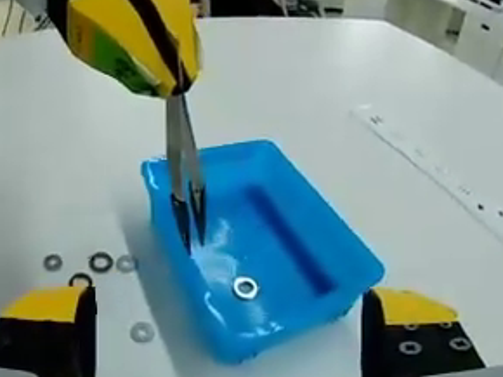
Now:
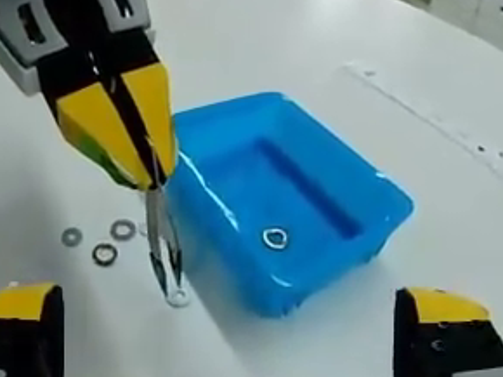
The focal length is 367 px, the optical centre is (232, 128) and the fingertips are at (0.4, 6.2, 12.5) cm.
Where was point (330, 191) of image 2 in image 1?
[309, 245]
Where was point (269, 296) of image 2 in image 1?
[230, 344]
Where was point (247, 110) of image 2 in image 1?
[239, 156]
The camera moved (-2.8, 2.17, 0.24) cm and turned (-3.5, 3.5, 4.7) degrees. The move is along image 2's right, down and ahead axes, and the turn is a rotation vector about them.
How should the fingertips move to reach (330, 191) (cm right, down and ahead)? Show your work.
Same point in image 1: (309, 245)
Lens distortion: small
With the camera's turn undone = (309, 245) rotated by (3.5, -3.5, -4.7) degrees = (293, 214)
Disparity in x = 293 − 330 = -37 px
Pixels from centre = 293 − 232 = 61 px
Depth = (focal length × move right − pixels from centre × move ahead) ÷ disparity = (367 × (-2.8) − 61 × 0.24) ÷ (-37) = (-1027.6 − 14.64) ÷ (-37) = -1042.24 ÷ (-37) = 28.2 cm
Right of the camera ≈ 7.7 cm
Down from the camera ≈ 5.1 cm
Offset = (right, down, depth) − fingertips = (7.7, 5.1, 28.2) − (0.4, 6.2, 12.5) = (7.3, -1.1, 15.7) cm
If I closed now, would that point be between the fingertips? no
